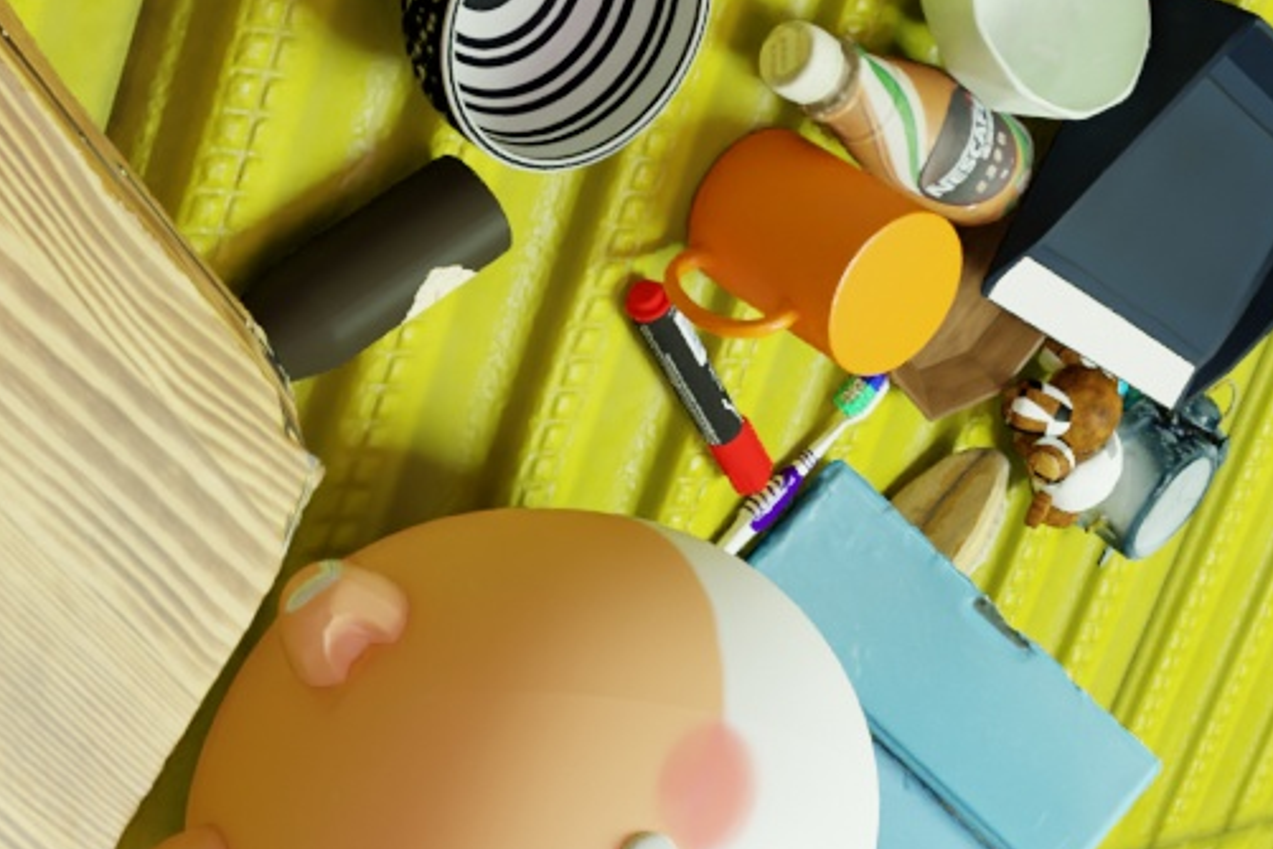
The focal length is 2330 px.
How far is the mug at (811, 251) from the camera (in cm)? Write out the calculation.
Edge pixels: (694, 194), (944, 321)
Physical span ≈ 12.2 cm
Apparent span = √((944 − 694)² + (321 − 194)²) = 280 px
Depth = focal length × physical span ÷ apparent span = 2330 × 12.2 ÷ 280 = 101.5 cm
